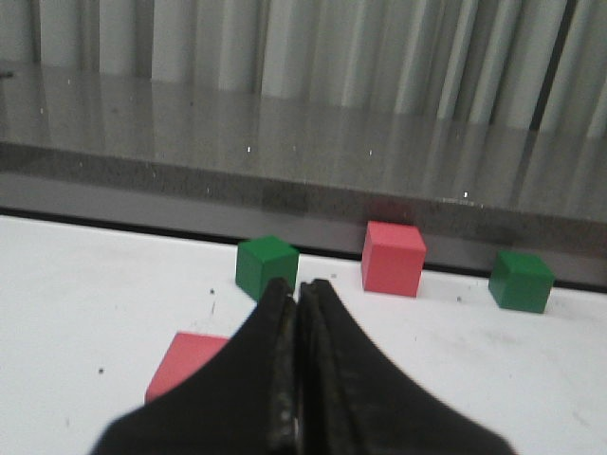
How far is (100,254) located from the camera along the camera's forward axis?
53.7 cm

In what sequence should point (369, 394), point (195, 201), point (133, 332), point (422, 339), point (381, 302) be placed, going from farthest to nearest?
point (195, 201) → point (381, 302) → point (422, 339) → point (133, 332) → point (369, 394)

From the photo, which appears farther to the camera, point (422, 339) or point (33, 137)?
point (33, 137)

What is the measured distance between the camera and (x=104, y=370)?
1.226 ft

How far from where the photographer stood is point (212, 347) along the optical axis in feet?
1.051

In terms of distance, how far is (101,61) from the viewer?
1150 millimetres

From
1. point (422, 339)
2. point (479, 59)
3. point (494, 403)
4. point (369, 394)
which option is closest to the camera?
point (369, 394)

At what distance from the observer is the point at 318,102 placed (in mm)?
1179

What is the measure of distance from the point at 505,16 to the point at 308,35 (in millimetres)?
455

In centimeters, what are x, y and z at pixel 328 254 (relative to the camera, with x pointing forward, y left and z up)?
(60.0, -3.2, -6.2)

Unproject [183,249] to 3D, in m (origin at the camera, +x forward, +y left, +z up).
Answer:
(0.570, 0.148, -0.053)

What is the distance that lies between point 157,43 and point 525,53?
2.883 ft

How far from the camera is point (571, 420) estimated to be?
1.248 ft

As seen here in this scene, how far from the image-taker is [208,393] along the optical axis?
0.217 ft

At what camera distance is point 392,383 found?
0.241 ft

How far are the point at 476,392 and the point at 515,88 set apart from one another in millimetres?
942

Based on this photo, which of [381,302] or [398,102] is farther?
[398,102]

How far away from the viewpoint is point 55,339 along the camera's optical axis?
0.399 metres

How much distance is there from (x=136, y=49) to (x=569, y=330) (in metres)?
1.107

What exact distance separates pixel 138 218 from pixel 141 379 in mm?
272

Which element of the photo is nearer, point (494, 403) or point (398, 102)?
point (494, 403)

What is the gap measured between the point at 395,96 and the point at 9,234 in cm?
89.1

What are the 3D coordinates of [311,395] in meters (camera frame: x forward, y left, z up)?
(0.091, -0.001, -0.037)
